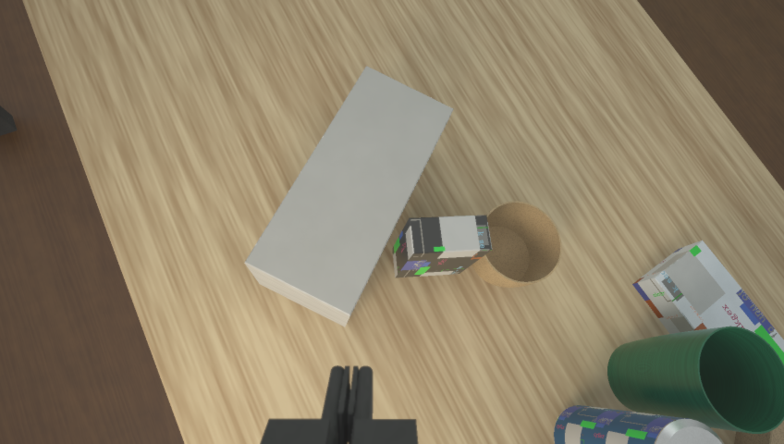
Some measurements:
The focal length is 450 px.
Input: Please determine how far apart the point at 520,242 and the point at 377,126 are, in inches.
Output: 7.3 inches
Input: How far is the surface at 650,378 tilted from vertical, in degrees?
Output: 2°
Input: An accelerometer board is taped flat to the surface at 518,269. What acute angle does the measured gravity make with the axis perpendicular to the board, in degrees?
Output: 0°
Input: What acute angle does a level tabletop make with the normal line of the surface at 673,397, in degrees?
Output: 1°
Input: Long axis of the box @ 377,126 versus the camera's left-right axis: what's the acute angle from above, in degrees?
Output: 65°
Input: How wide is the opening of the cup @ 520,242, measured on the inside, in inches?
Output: 2.8 inches
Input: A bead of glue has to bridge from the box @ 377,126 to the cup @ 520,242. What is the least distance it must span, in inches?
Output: 2.6 inches
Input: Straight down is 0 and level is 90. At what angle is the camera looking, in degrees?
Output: 20°
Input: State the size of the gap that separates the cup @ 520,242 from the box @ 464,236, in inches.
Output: 0.2 inches
